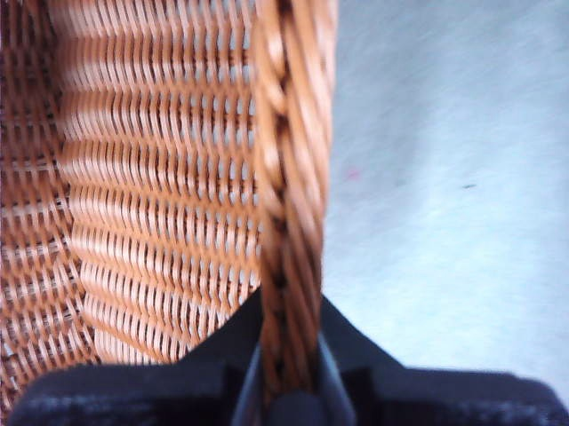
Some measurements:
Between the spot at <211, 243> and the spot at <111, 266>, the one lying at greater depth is the spot at <111, 266>.
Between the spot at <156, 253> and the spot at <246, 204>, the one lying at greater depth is the spot at <156, 253>.
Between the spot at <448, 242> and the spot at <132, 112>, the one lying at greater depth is the spot at <448, 242>.
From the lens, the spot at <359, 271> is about 32.8 centimetres away.
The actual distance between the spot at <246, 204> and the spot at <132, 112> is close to 7.5 centimetres.
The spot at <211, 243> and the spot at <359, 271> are 17.5 centimetres apart.
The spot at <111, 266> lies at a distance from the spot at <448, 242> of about 24.6 centimetres.
